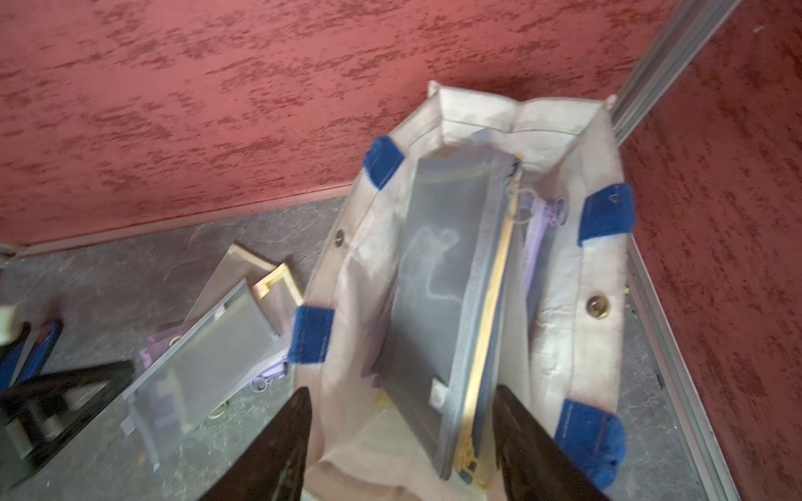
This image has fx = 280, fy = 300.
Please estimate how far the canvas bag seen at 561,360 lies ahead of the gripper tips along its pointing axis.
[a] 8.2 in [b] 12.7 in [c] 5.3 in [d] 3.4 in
d
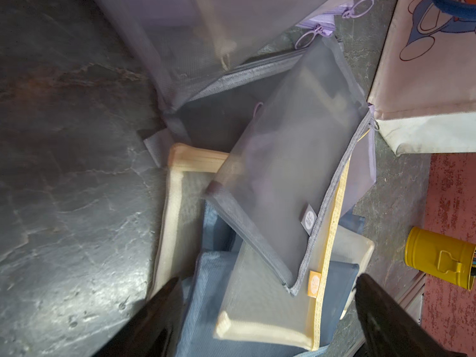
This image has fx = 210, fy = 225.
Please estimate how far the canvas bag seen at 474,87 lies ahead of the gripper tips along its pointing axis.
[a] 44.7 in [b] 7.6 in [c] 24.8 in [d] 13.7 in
b
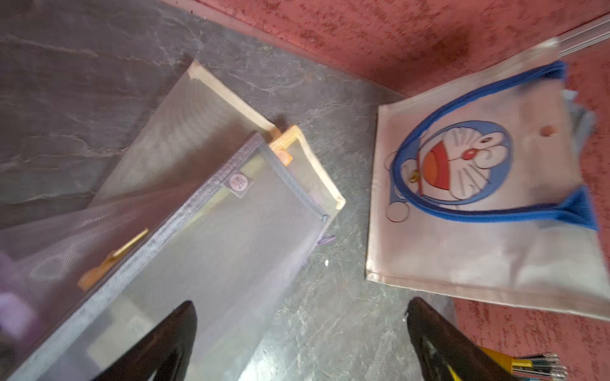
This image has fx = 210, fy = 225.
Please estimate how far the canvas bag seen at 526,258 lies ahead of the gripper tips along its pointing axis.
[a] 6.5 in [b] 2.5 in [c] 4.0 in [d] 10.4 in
c
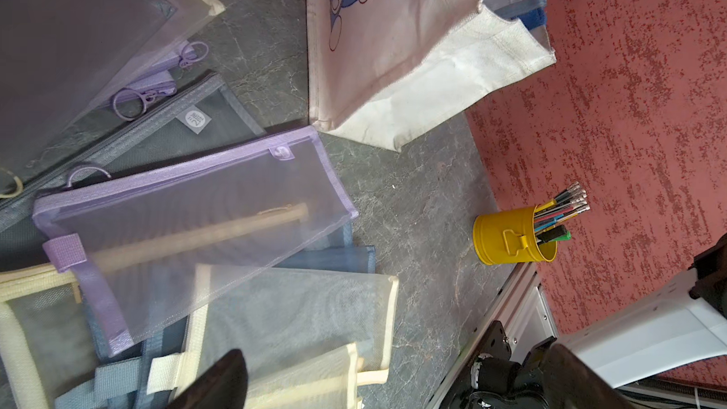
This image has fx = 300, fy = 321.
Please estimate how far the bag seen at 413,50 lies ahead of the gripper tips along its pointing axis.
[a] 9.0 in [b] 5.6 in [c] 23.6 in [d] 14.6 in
a
